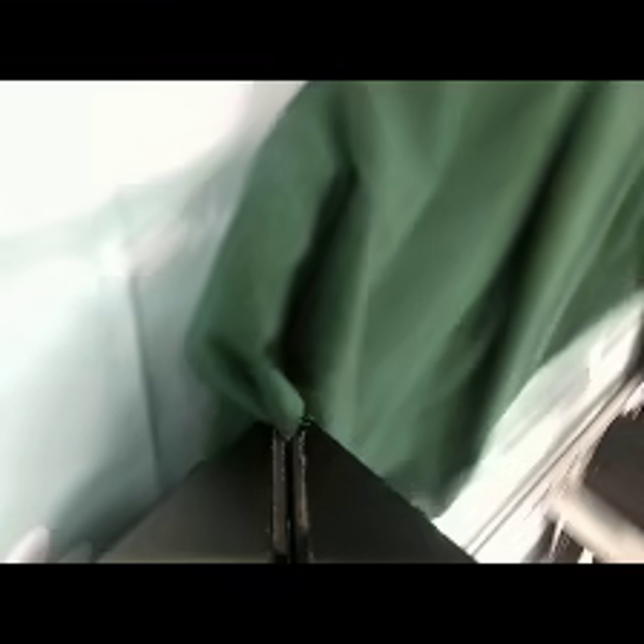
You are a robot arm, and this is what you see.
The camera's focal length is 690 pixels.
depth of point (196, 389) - 9 inches
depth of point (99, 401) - 8 inches
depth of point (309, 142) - 9 inches
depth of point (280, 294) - 10 inches
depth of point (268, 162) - 9 inches
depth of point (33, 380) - 7 inches
